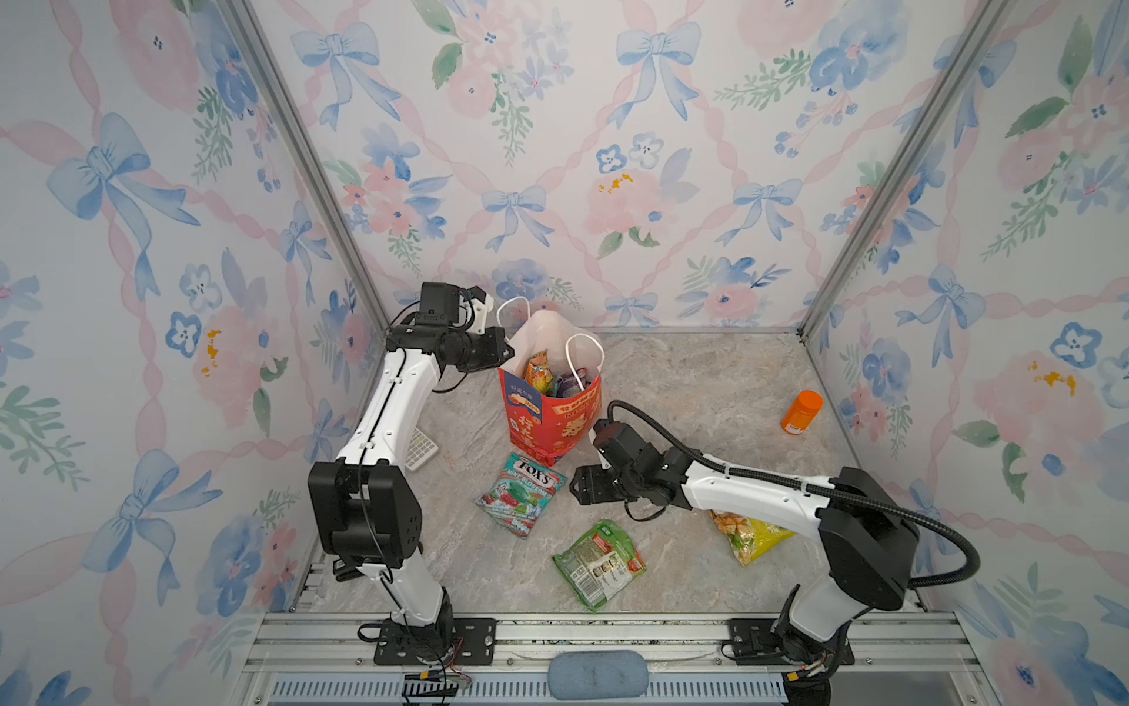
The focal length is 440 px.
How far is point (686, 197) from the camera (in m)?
0.98
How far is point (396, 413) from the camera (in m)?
0.52
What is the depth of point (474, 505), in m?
0.90
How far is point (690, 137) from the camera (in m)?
0.88
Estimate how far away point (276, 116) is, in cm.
80.2
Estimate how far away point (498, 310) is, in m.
0.80
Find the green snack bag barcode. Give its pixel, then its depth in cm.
(603, 562), 82.9 cm
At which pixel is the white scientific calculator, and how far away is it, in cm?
(421, 449), 97.9 cm
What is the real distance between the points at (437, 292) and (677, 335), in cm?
75.6
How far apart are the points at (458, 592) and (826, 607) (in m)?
0.60
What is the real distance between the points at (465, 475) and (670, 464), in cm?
50.3
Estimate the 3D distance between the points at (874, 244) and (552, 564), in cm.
99.5
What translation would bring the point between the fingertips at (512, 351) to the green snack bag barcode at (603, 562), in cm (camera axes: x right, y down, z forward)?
17.5, 39.9, -2.9
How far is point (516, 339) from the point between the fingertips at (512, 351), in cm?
2.7
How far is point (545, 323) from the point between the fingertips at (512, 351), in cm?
9.9
